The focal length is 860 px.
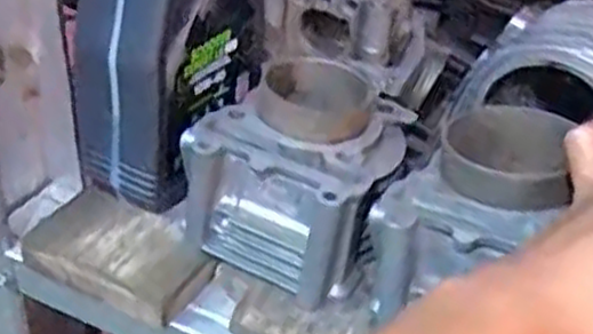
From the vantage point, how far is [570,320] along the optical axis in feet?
1.082

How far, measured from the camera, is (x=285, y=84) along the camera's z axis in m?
0.498

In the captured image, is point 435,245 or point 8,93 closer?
point 435,245

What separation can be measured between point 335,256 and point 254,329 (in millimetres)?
57

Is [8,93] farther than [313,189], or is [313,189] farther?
[8,93]

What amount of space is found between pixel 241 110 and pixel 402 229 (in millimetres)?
119

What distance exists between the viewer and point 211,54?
50.1 cm

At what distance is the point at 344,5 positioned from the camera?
58.6 centimetres

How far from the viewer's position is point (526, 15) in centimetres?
55.1

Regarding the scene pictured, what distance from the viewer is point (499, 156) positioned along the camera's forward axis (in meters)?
0.483

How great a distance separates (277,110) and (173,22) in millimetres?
75

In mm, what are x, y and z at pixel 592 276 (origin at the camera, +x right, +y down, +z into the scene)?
(110, 41, 338)

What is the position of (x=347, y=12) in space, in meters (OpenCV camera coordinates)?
(0.034, -0.105, 0.589)

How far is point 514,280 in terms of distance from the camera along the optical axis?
1.125 ft

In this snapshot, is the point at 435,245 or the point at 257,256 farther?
the point at 257,256

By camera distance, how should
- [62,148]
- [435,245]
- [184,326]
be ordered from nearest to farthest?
[435,245]
[184,326]
[62,148]

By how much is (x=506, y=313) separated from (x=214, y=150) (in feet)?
0.597

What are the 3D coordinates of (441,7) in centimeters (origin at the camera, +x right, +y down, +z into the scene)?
(11.0, -12.2, 67.0)

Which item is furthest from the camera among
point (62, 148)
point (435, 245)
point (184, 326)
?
point (62, 148)

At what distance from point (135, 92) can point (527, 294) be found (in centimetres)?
23.8

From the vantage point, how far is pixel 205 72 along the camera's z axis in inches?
19.79

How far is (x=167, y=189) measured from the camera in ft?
1.705
